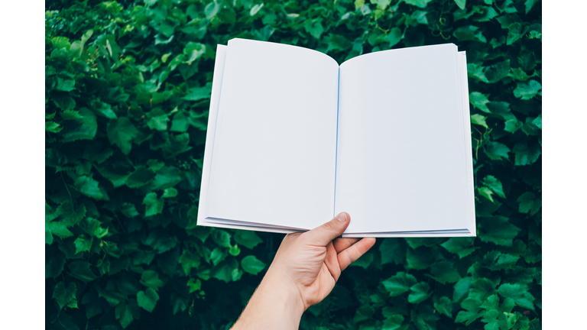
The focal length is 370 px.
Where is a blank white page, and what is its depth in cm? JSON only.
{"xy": [274, 137], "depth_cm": 42.0}
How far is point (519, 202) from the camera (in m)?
0.52
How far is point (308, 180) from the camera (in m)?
0.42
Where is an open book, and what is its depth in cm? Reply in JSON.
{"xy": [339, 142], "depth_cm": 44.3}
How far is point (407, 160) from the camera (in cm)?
41.3
